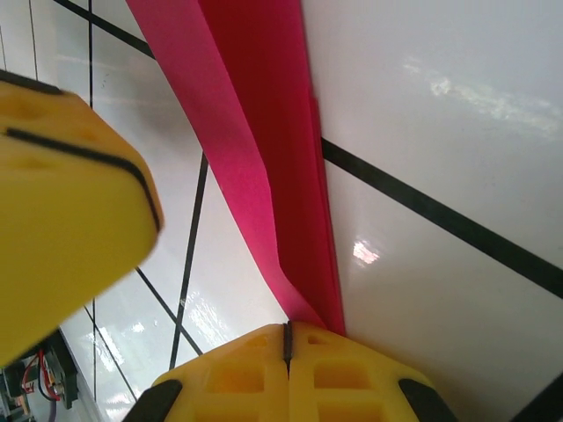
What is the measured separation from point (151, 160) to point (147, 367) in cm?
11.8

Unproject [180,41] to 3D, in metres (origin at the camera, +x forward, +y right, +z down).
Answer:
(0.091, -0.027, -0.046)

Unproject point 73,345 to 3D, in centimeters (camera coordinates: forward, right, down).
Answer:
(32.2, -19.4, 12.2)

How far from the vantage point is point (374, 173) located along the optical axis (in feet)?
0.231

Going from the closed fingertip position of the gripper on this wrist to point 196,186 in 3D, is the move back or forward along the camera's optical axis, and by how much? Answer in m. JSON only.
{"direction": "forward", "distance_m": 0.025}

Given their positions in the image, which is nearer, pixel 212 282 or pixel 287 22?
pixel 287 22

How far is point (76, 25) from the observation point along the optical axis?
166mm

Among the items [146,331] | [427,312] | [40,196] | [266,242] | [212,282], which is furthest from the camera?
[146,331]

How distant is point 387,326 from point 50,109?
8.2cm

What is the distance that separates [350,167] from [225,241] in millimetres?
54

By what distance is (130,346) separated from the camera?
0.665 feet

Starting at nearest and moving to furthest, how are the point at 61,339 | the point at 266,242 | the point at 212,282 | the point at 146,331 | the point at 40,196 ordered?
1. the point at 40,196
2. the point at 266,242
3. the point at 212,282
4. the point at 146,331
5. the point at 61,339

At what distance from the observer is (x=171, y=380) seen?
64 mm

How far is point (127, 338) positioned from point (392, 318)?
7.03 inches

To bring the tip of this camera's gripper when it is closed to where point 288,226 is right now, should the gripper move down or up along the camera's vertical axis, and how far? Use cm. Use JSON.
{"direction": "up", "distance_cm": 3.2}

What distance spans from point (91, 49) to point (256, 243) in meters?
0.135

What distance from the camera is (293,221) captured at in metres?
0.082

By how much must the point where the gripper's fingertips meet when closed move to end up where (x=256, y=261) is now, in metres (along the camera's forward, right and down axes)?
(0.005, -0.009, -0.021)

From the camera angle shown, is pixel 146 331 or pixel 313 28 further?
pixel 146 331

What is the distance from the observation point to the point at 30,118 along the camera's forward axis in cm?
6.5

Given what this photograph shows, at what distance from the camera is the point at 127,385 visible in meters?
0.223

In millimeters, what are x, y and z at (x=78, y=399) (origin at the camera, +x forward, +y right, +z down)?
(354, -209, 191)

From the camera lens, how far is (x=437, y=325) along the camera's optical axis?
67 millimetres

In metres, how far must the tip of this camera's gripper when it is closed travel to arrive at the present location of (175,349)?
0.085

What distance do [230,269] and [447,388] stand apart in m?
0.069

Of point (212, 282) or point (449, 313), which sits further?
point (212, 282)

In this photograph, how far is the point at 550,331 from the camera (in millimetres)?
54
